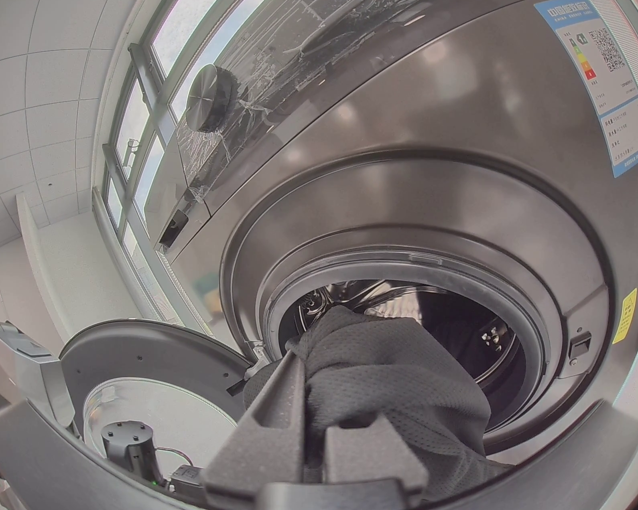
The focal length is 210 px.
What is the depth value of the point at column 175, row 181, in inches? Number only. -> 7.9
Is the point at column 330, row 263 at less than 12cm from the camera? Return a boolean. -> false
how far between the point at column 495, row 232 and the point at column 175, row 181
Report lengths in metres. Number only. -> 0.302
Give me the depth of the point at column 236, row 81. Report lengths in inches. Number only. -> 4.7
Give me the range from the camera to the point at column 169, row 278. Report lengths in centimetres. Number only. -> 211.3
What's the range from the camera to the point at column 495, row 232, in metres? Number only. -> 0.107
